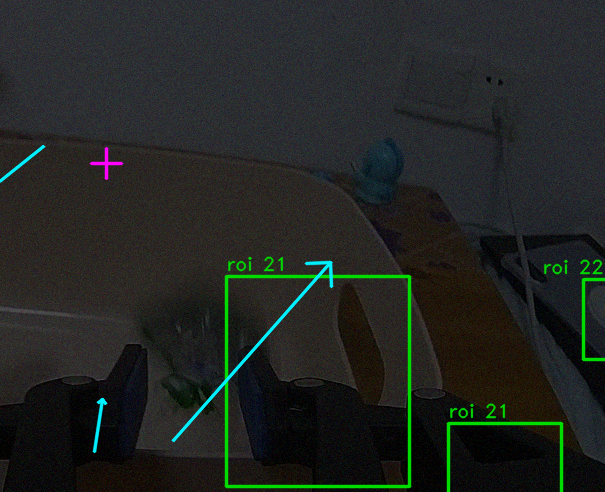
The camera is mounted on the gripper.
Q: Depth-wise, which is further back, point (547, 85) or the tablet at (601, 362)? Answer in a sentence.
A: It's point (547, 85).
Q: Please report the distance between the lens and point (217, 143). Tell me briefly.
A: Close to 0.631 meters.
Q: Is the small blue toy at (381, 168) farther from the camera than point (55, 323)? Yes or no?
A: Yes
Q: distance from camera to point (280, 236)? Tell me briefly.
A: Maybe 0.319 meters.
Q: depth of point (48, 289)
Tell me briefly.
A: Close to 0.316 meters.
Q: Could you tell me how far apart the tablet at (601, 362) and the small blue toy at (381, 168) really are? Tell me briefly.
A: Straight line: 0.309 meters.
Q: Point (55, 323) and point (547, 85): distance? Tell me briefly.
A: Estimated: 0.617 meters.
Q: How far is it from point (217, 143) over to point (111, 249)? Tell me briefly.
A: Close to 0.343 meters.
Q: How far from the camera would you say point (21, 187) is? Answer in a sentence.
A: Point (21, 187) sits about 0.284 meters away.
